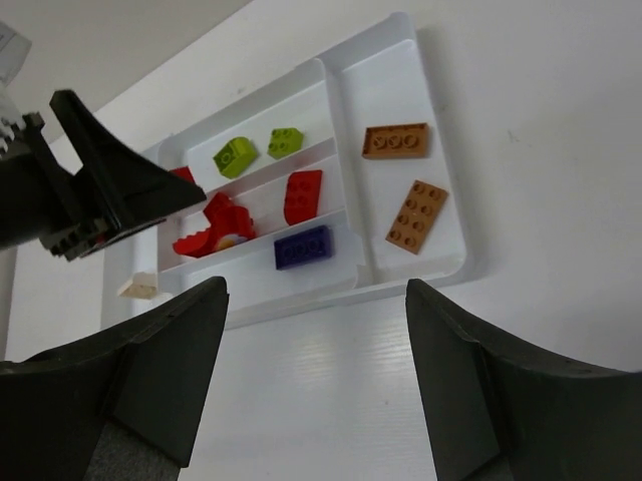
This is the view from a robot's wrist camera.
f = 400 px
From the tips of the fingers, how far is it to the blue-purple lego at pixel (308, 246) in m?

0.252

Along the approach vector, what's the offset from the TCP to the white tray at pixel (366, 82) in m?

0.324

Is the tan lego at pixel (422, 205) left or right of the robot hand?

right

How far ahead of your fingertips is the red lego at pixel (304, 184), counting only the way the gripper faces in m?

0.228

